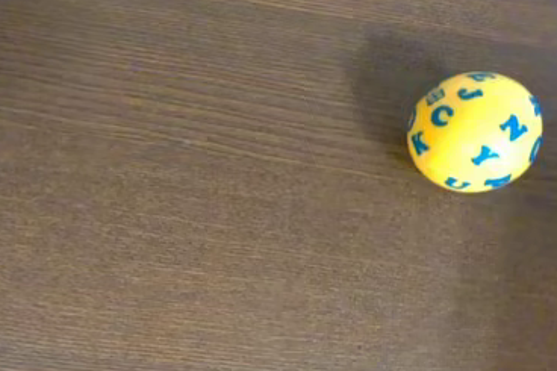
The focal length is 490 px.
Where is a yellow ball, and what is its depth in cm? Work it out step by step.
Pixel: (474, 127)
Edge pixels: (474, 73), (474, 191)
Size in the image = 191 - 73 = 118 px
Actual size: about 6.2 cm
Depth = focal length * actual size / size in the image = 490 * 6.2 / 118 = 25.7 cm
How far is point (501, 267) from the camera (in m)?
0.299
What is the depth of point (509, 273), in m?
0.299
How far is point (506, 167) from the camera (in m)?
0.251
